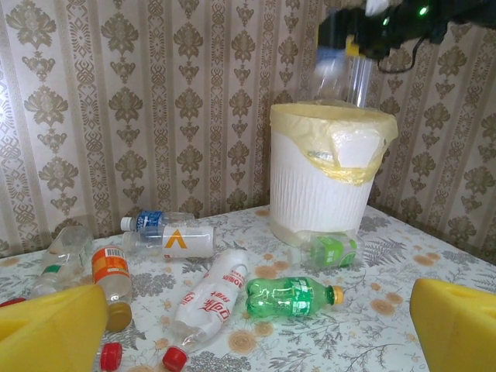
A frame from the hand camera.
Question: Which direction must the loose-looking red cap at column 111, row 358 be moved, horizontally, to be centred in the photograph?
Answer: right

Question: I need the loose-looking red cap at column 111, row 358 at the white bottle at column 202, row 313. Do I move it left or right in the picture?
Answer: right

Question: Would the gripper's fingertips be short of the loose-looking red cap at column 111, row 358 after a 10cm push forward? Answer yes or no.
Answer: Yes

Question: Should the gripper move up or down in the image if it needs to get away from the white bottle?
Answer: up

